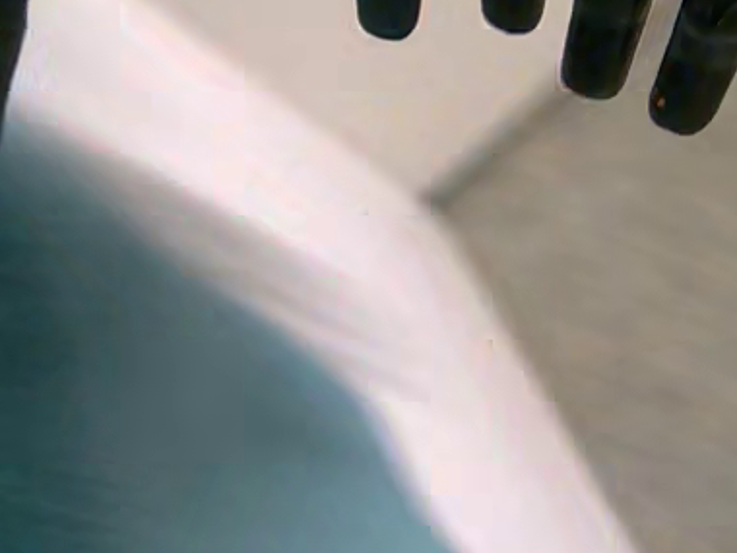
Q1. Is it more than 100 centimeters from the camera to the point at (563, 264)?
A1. nope

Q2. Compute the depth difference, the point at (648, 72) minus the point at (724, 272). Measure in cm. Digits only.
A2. 12.3

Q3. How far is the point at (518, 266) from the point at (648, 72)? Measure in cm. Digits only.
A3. 23.7

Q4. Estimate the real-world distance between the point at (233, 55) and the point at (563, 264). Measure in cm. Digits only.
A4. 37.5

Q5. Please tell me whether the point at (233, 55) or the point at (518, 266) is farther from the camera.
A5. point at (518, 266)

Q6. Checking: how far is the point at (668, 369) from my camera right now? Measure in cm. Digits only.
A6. 66.5

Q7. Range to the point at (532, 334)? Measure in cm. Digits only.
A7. 76.2

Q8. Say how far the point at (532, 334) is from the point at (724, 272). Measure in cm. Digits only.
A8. 18.6

